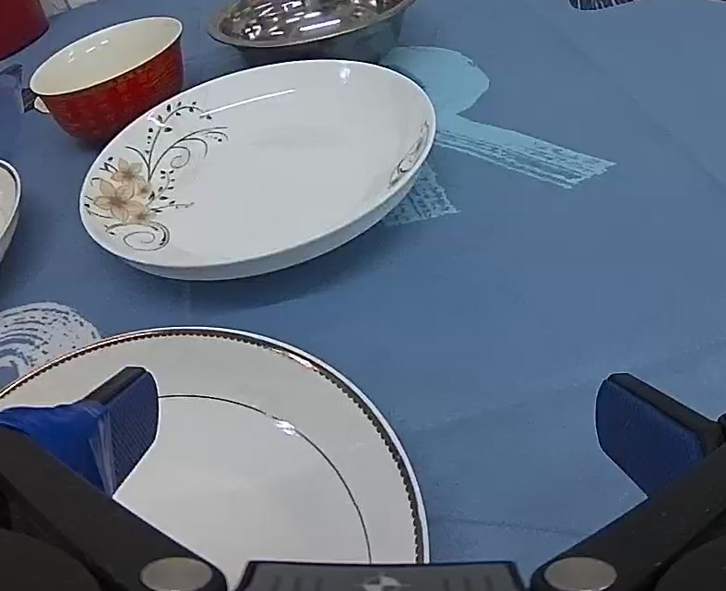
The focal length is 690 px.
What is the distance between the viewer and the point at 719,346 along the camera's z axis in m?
0.215

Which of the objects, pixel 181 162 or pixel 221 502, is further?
pixel 181 162

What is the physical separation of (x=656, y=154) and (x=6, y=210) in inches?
13.04

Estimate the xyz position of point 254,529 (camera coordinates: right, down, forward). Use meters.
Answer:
(-0.032, 0.069, 0.192)

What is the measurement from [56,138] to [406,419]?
1.086 ft

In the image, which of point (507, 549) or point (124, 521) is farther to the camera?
point (507, 549)

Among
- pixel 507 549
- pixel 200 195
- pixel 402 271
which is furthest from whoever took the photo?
pixel 200 195

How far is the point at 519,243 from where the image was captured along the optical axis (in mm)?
274

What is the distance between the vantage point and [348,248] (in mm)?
289

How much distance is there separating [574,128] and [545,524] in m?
0.213

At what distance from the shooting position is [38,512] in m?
0.069

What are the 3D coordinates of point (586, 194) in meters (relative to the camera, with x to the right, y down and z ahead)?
(0.098, -0.043, 0.288)

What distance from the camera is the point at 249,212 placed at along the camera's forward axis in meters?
0.312

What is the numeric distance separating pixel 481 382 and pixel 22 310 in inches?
8.33

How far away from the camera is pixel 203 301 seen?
281 millimetres

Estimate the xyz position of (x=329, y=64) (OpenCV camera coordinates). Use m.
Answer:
(-0.018, -0.124, 0.355)

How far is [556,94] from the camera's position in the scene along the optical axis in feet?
1.163

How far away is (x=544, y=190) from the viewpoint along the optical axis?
0.295 metres

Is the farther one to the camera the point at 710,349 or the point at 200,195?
the point at 200,195

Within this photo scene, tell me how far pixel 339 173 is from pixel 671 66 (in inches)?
8.17

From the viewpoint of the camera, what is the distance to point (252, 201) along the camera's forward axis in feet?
1.047

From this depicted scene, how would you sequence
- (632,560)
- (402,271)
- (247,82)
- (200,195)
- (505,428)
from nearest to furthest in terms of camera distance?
(632,560), (505,428), (402,271), (200,195), (247,82)

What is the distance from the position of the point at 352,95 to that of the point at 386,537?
241 mm
